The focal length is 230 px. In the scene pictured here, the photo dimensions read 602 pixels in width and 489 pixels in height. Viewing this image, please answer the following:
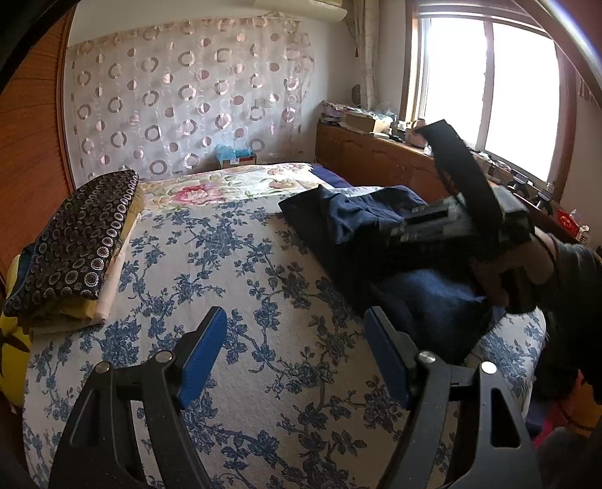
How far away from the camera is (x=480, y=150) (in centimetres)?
118.9

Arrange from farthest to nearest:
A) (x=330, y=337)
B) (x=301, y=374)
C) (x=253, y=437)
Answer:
(x=330, y=337) > (x=301, y=374) > (x=253, y=437)

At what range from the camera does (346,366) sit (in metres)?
0.163

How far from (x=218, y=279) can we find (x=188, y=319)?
2.30 inches

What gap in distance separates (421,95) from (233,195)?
5.878 feet

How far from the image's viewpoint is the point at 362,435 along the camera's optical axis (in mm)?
117

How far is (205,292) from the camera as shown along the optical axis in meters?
0.216

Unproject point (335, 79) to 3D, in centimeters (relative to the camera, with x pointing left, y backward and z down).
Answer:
(-39.7, -181.0, -172.2)

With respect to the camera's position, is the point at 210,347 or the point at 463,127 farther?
the point at 463,127

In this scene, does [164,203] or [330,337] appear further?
[164,203]

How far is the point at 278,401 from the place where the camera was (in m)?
0.137

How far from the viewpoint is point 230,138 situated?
1.796m

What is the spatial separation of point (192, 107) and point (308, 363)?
203.5 cm

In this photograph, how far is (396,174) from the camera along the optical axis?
1.465 m

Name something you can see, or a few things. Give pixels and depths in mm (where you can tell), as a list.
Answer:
- cluttered wooden cabinet (376, 158): 1572 mm
- small box (235, 158): 1733 mm
- flowered bedspread (225, 271): 243 mm
- crumpled navy garment (358, 218)

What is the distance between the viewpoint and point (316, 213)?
31.0cm

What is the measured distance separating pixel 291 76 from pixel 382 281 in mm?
2164

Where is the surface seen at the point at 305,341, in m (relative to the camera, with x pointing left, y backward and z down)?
(-0.008, -0.181, 0.073)
